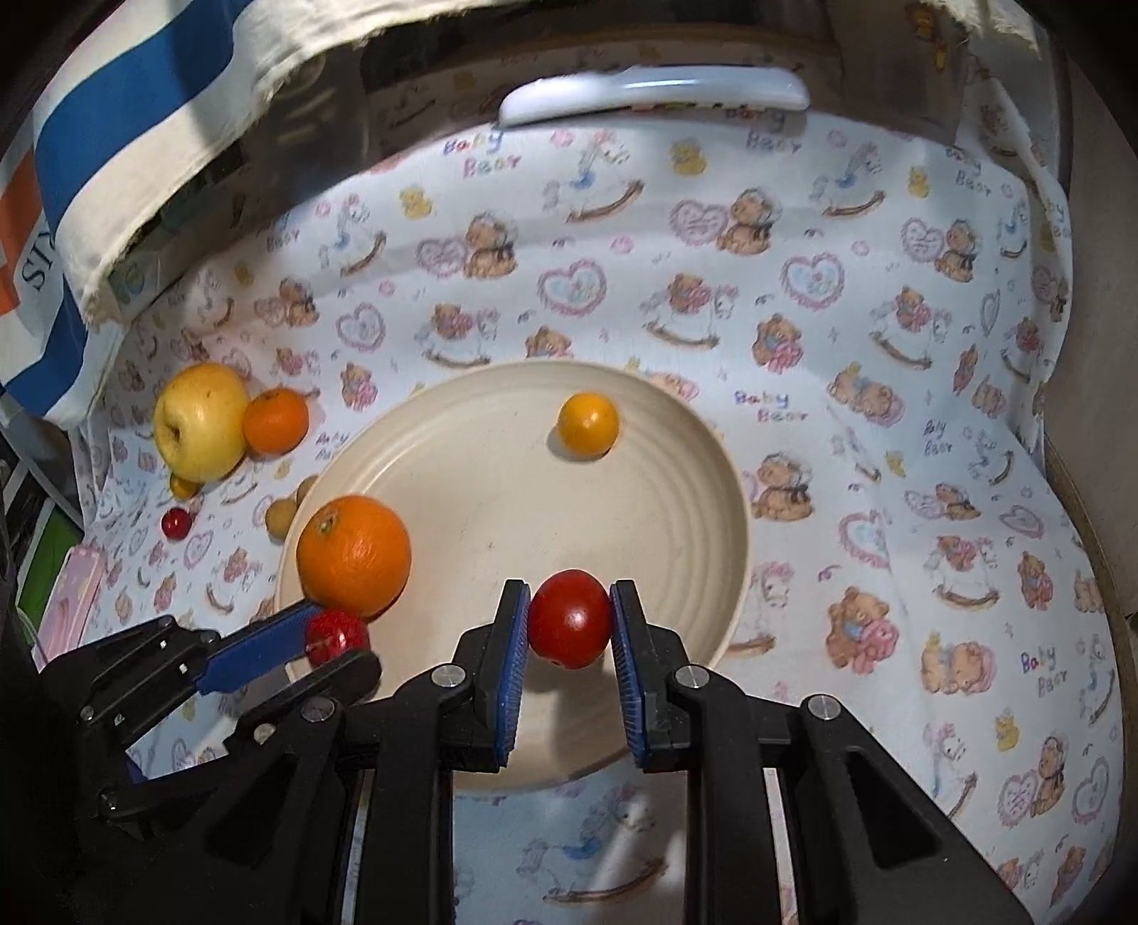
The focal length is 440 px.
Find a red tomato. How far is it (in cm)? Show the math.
Position in the image: (570, 608)
Opposite edges: (566, 668), (573, 569)
Size in pixels = √((573 - 566)² + (668 - 569)²) = 99 px
Actual size ≈ 2.7 cm
Distance = focal length × actual size / size in pixels = 440 × 2.7 / 99 = 12.0 cm
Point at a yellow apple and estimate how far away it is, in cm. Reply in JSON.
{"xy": [199, 435], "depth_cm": 21.3}
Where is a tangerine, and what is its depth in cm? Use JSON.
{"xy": [353, 551], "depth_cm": 14.5}
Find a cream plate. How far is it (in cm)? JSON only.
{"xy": [468, 460], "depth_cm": 20.9}
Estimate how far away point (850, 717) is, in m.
0.06
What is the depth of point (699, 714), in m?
0.07
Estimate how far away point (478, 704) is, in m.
0.07
